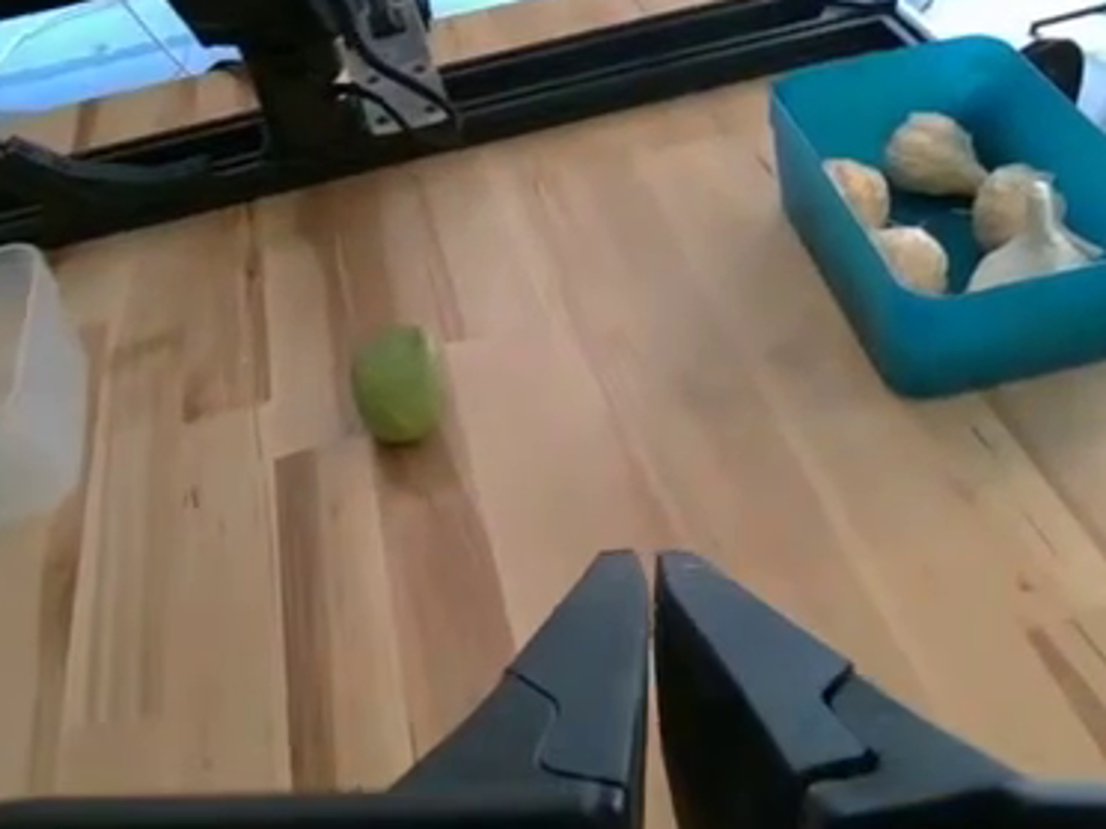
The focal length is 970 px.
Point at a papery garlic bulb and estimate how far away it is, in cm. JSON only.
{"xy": [932, 167], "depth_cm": 49.3}
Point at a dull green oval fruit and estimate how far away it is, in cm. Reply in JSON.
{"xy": [396, 375], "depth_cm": 42.2}
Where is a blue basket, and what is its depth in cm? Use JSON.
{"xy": [952, 346], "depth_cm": 39.3}
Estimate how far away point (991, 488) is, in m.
0.39
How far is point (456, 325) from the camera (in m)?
0.49
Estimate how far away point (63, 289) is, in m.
0.55
